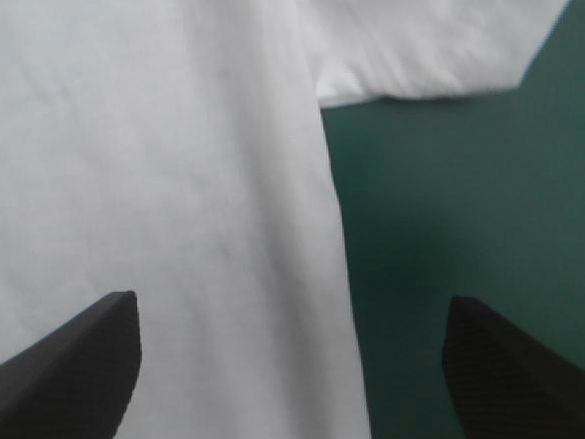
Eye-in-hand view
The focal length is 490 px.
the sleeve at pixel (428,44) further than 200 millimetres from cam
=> no
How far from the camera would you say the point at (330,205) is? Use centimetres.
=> 16 centimetres
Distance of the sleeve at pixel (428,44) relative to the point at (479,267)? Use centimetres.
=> 8 centimetres
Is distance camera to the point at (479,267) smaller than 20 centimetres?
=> yes
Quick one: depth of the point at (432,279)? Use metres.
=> 0.17 metres
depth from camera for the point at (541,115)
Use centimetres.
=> 16 centimetres
